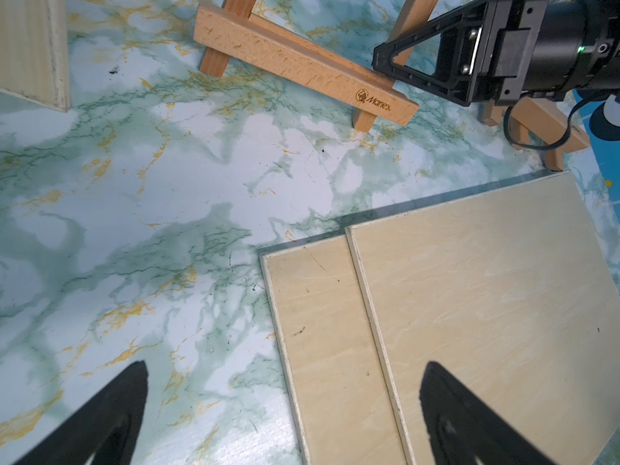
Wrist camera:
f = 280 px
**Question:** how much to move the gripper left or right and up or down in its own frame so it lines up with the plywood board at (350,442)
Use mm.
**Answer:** right by 55 / down by 153

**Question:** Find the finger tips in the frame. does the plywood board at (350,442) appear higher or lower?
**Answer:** lower

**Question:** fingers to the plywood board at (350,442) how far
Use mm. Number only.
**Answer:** 172

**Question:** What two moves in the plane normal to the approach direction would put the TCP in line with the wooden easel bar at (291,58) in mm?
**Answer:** right by 11 / up by 92

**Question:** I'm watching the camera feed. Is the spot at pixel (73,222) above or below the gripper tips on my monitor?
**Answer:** above

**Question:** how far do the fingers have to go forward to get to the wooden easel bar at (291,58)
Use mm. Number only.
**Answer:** 190

